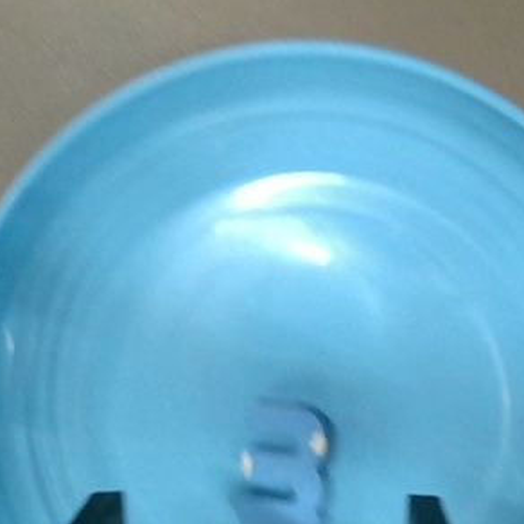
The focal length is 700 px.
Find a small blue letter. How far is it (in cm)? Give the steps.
Pixel: (284, 467)
Edge pixels: (240, 460), (325, 472)
Span in pixels = √((325 − 240)² + (472 − 460)²) = 86 px
Real span ≈ 2.4 cm
Depth = focal length × real span ÷ span in pixels = 700 × 2.4 ÷ 86 = 19.5 cm
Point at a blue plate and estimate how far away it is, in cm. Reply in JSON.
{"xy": [85, 207], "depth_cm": 19.7}
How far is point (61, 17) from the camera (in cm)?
21.4
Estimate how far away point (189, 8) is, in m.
0.21
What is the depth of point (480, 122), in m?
0.18
